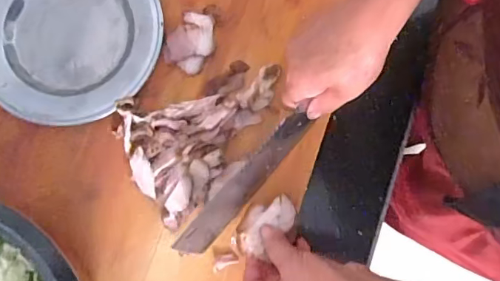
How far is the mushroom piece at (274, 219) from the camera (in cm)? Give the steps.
Endpoints: (238, 249), (291, 201)
Real span ≈ 6.9 cm
Span in the image = √((291 − 238)² + (249 − 201)²) = 72 px
Focal length ≈ 470 px
Depth = focal length × real span / span in the image = 470 × 6.9 / 72 = 45.0 cm
